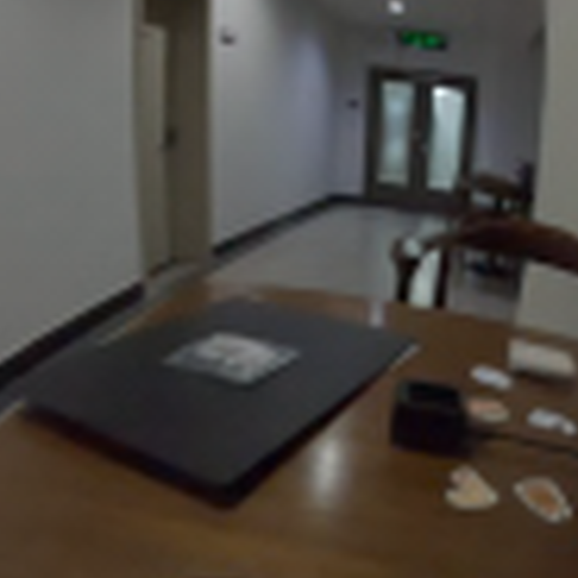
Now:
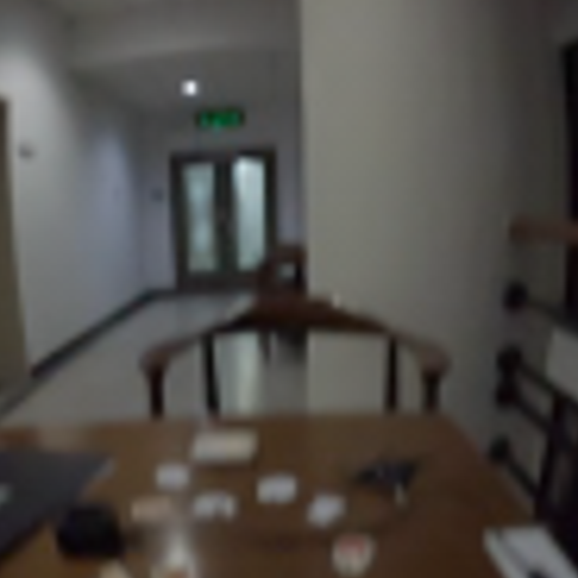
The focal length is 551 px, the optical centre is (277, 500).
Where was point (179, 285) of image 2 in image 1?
[366, 195]
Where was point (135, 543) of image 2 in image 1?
[480, 446]
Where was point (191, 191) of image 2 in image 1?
[388, 106]
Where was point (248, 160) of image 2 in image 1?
[449, 86]
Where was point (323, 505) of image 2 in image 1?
out of view
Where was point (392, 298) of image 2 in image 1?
out of view
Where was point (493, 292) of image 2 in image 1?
out of view
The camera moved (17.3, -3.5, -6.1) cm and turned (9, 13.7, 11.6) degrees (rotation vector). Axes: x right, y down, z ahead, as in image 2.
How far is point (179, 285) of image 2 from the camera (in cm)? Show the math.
Same point in image 1: (366, 195)
Lens distortion: too large to triangulate
Depth ≈ 670.2 cm
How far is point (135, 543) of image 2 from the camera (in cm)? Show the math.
Same point in image 1: (480, 446)
Lens distortion: too large to triangulate
Depth ≈ 47.1 cm
